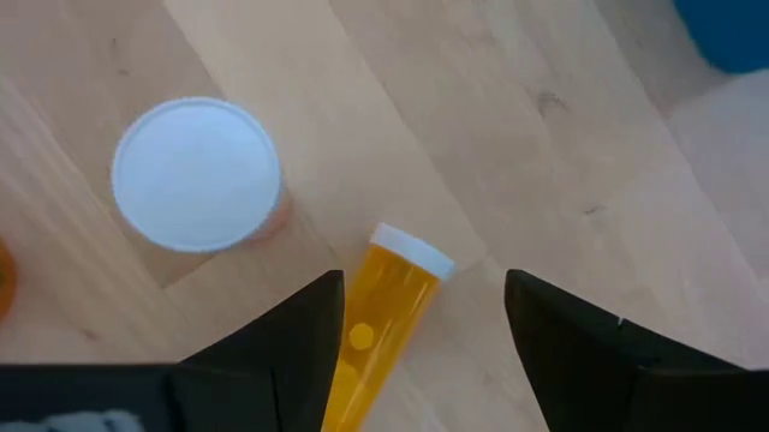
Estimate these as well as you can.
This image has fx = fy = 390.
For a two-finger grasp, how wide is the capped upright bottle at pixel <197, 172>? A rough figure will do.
3 cm
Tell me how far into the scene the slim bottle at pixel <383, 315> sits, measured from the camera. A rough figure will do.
12 cm
